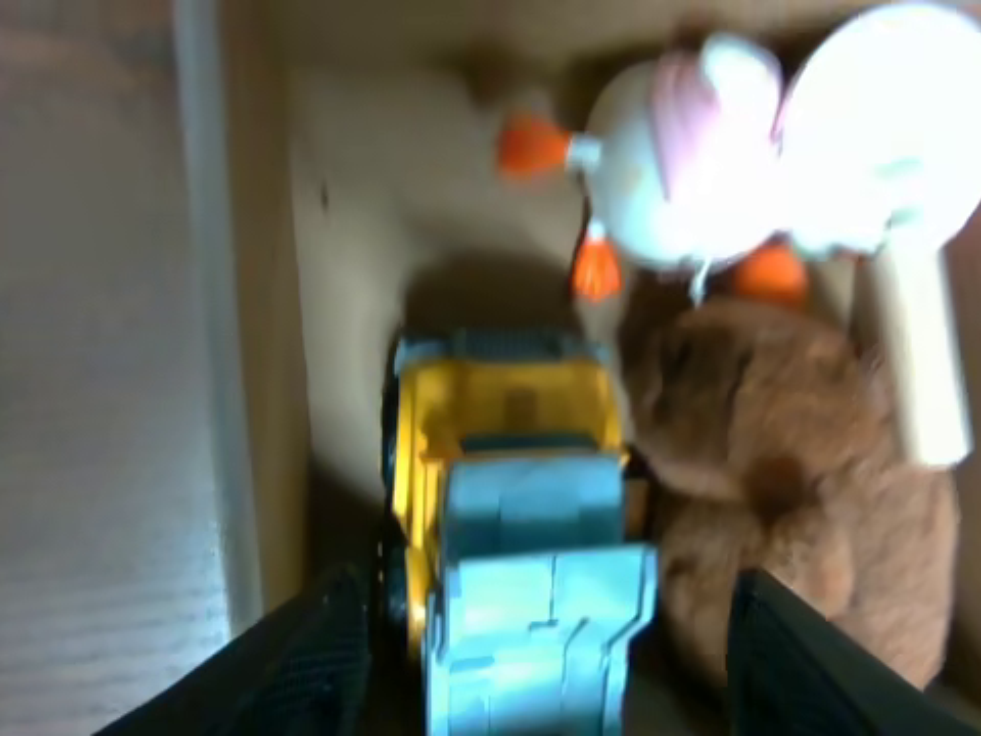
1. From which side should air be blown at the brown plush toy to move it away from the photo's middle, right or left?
Left.
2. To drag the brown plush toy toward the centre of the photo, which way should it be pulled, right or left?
Left.
